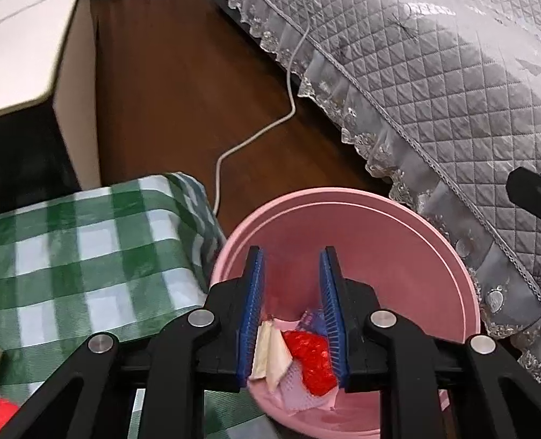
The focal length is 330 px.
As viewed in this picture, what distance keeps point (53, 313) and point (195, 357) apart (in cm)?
18.2

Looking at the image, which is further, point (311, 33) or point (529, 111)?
point (311, 33)

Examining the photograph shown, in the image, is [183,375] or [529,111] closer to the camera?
[183,375]

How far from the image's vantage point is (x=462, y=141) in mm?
450

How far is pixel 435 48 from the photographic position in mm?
430

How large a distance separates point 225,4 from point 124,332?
135.6cm

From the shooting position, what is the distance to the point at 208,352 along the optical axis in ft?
0.249

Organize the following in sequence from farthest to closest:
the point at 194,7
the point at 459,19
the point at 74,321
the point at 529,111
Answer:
the point at 194,7
the point at 459,19
the point at 529,111
the point at 74,321

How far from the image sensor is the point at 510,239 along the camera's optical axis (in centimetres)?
41.3

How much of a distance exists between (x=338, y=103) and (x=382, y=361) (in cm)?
71.8

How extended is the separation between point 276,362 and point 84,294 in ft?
0.996

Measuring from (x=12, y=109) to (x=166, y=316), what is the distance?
17.9 centimetres

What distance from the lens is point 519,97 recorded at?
0.337 metres

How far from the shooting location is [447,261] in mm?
310

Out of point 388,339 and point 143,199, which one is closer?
point 388,339

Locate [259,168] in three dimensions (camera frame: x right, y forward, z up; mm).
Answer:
(-26, 746, 115)

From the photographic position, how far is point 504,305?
1.439ft

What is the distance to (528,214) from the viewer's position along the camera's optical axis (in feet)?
1.221

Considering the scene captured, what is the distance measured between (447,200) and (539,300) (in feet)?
0.796

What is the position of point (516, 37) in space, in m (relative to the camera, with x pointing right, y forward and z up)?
(0.526, 0.477, 0.371)

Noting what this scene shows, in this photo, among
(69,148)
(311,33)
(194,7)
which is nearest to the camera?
(69,148)

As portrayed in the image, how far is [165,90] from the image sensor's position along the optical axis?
35.48 inches

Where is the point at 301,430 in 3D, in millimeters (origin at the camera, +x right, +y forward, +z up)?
(18, 197, -149)
